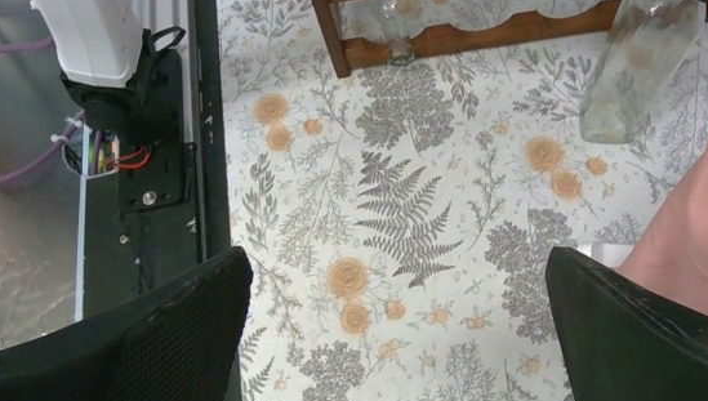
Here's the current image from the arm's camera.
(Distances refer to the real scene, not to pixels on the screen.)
The point at <568, 258> lies at a distance from the point at <112, 297> of about 54.8 centimetres.
The point at <39, 348> lies at a distance from the point at <653, 397> of about 9.4 centimetres.
The point at <25, 31> lies at a distance from the point at <57, 339> of about 78.2 centimetres.
The distance between the camera and the point at <610, 38> comes out to 45.7 centimetres.
The scene depth at the point at <25, 31> is 73.8 centimetres.
